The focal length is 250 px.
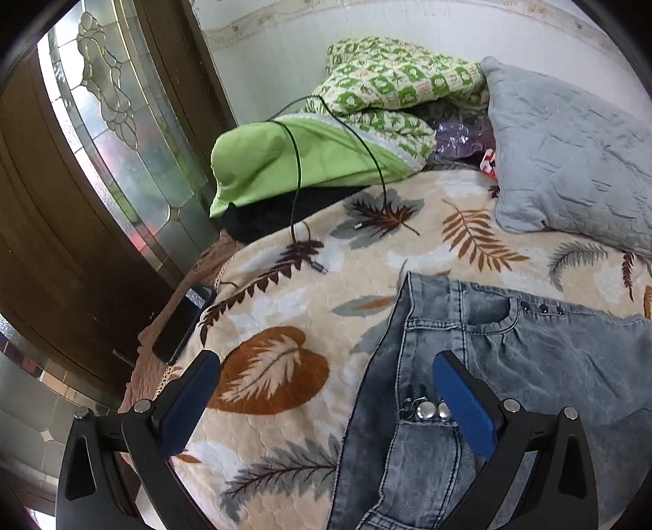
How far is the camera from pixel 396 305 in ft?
0.998

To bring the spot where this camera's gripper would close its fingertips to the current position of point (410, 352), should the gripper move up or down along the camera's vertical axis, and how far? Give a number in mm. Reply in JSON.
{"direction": "down", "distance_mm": 38}

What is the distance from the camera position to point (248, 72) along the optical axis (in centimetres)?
69.3

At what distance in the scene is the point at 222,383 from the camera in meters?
0.278

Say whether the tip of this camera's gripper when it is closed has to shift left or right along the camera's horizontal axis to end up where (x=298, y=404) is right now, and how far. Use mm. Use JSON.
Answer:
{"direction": "left", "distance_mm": 28}

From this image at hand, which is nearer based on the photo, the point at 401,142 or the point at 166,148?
the point at 401,142

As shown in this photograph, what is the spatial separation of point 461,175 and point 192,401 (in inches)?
21.61

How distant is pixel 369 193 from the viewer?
16.49 inches

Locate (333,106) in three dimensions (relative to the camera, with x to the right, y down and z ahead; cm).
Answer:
(1.4, -30.5, 36.2)

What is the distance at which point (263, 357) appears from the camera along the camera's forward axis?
28.9 cm

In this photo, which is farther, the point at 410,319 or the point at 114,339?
the point at 114,339

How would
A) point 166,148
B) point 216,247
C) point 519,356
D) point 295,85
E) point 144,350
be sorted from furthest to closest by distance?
point 295,85 > point 166,148 > point 216,247 > point 144,350 > point 519,356

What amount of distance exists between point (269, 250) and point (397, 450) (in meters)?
0.318

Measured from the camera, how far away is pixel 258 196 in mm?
422

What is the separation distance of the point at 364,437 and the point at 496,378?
136 mm

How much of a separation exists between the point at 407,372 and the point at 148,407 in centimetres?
21.2

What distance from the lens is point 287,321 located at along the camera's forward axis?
1.056 ft

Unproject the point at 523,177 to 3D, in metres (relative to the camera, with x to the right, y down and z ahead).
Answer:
(0.343, -0.178, 0.305)

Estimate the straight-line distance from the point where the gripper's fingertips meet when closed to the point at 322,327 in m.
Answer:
0.181

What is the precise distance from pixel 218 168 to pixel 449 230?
40.8 cm

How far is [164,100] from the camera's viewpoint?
0.513 m

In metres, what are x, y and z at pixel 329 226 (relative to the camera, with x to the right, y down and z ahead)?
(0.007, -0.088, 0.405)

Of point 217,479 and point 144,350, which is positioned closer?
point 217,479

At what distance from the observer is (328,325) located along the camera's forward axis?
1.019 ft

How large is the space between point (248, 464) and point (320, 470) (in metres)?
0.080

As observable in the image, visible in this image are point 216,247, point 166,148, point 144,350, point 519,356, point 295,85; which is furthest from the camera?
point 295,85

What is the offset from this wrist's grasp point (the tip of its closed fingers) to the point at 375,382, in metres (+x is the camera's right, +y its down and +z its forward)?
(0.051, 0.066, 0.101)
